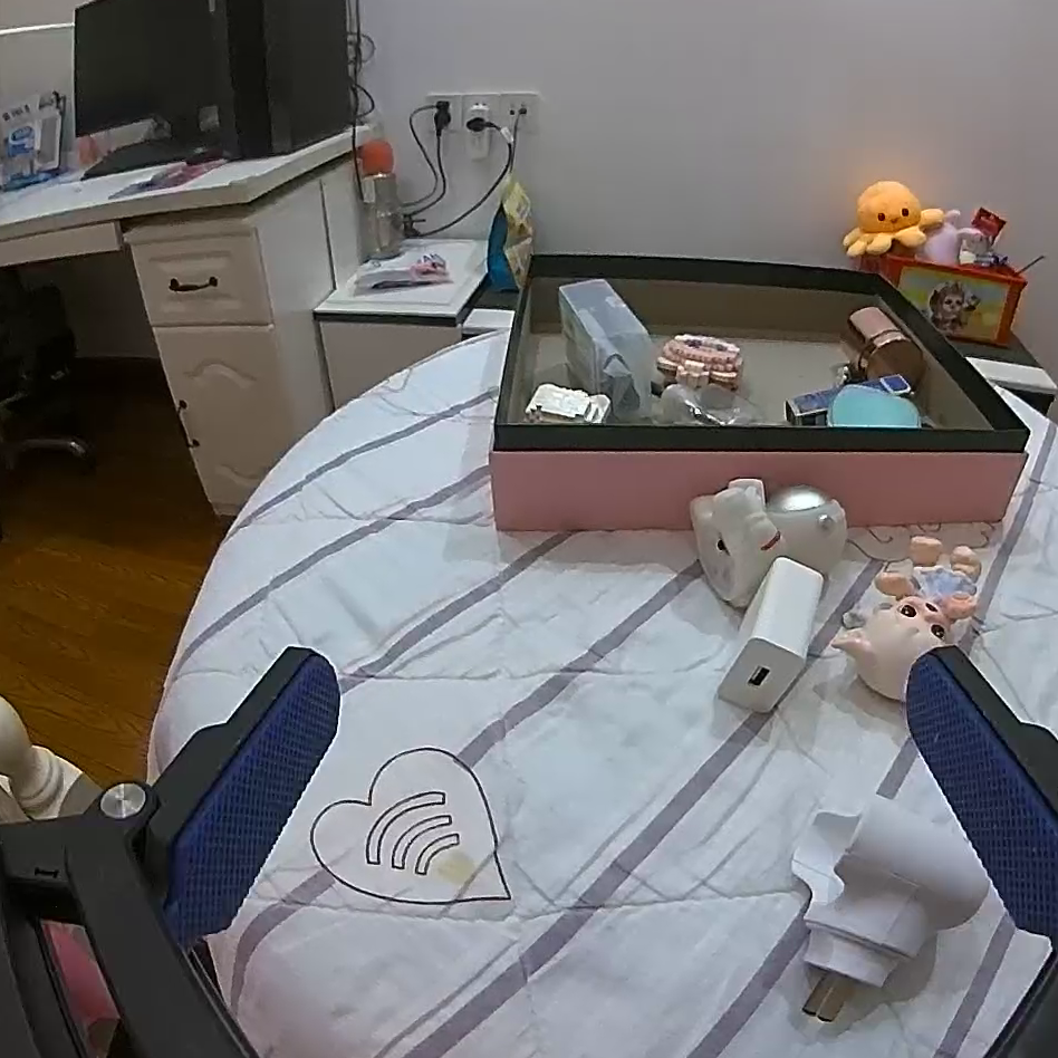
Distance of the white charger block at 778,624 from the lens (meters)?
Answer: I'd say 0.24 meters.
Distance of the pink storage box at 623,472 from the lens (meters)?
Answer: I'd say 0.32 meters.
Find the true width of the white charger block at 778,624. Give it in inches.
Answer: I'd estimate 1 inch.
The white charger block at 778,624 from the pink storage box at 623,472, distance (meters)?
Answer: About 0.11 meters, straight-line.
